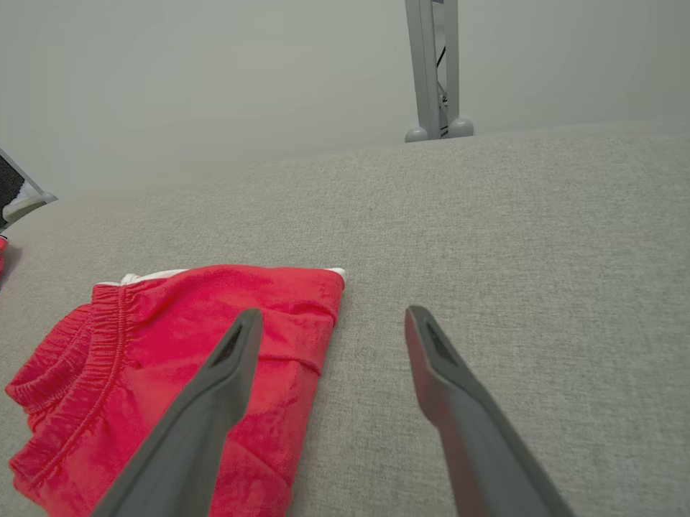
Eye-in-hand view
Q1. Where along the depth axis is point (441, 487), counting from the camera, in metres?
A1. Around 0.136 metres.

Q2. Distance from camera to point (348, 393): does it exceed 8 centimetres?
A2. Yes

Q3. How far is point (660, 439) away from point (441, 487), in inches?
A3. Around 3.4 inches, point to point.

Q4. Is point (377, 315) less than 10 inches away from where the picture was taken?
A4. Yes

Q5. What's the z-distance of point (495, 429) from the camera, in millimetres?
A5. Looks like 66 millimetres.

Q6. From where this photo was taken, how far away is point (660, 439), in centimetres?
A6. 13.2 centimetres, roughly.

